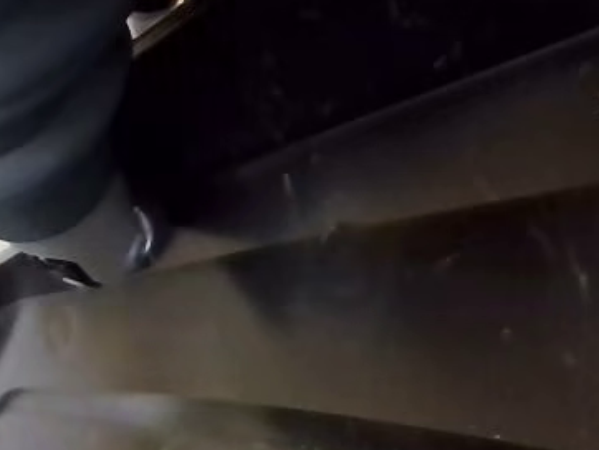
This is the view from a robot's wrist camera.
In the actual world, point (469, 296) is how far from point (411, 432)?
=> 0.8in
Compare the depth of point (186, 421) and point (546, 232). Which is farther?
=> point (186, 421)
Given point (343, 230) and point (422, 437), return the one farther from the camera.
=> point (343, 230)
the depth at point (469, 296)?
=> 3.2in
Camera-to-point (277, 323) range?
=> 3.8in
